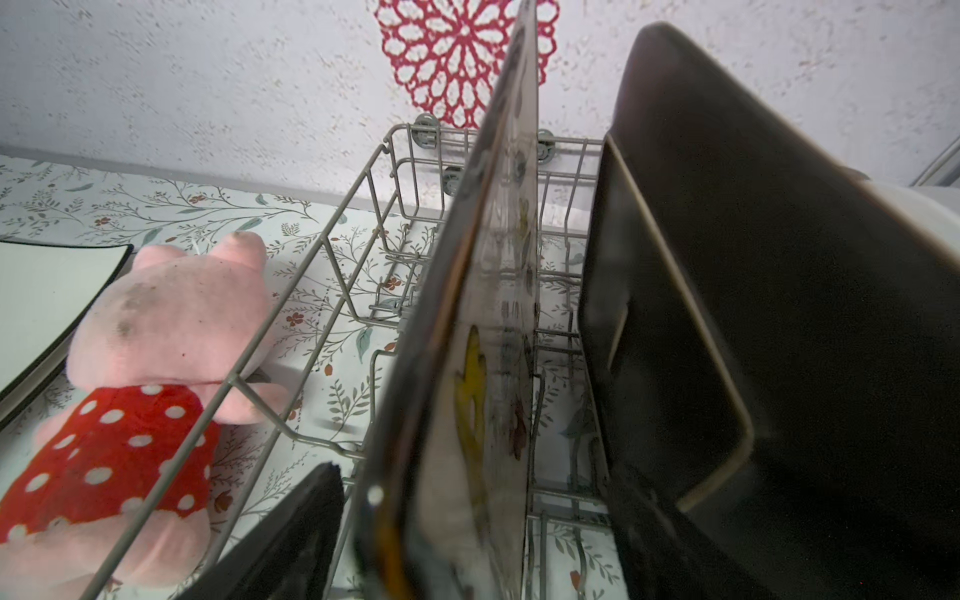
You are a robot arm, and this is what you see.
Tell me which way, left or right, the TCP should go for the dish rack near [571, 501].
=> For the dish rack near [571, 501], it's right.
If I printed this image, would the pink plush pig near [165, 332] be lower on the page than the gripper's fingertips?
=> No.
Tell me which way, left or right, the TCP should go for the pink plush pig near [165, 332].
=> For the pink plush pig near [165, 332], it's left.
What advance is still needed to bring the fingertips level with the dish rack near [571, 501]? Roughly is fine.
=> Around 7 cm forward.
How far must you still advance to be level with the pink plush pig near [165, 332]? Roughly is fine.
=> 11 cm ahead.
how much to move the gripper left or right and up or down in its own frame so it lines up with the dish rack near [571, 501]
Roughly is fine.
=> It's 6 cm right and 12 cm down.
